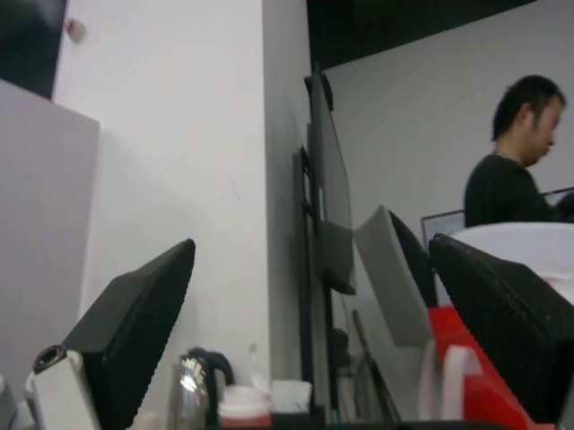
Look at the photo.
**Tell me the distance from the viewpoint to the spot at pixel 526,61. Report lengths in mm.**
around 3084 mm

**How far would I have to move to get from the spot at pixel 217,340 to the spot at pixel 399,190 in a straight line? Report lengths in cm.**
around 273.2 cm

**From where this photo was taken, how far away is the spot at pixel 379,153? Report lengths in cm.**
around 341.3 cm

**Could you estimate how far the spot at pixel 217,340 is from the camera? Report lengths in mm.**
around 1031 mm

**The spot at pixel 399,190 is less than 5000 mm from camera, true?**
yes

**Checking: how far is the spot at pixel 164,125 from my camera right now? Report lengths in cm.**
around 130.2 cm

